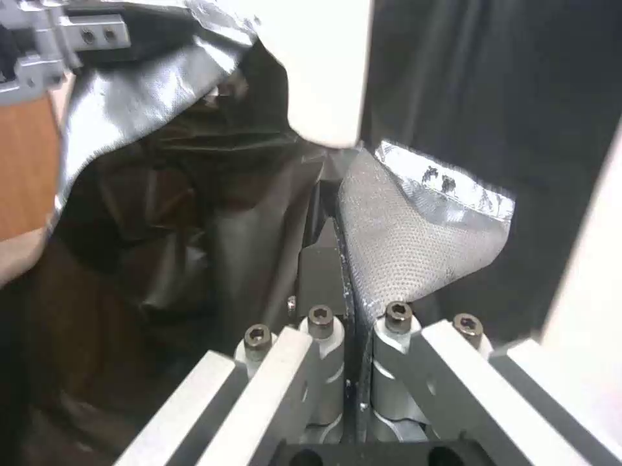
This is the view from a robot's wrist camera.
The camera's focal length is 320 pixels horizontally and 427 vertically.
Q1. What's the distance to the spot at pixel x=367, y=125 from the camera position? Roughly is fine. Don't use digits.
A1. four hundred sixty-one millimetres

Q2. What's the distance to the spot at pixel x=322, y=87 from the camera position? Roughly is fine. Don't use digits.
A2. five hundred eighteen millimetres

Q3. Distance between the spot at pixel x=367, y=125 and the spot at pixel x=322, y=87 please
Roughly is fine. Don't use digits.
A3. one hundred five millimetres

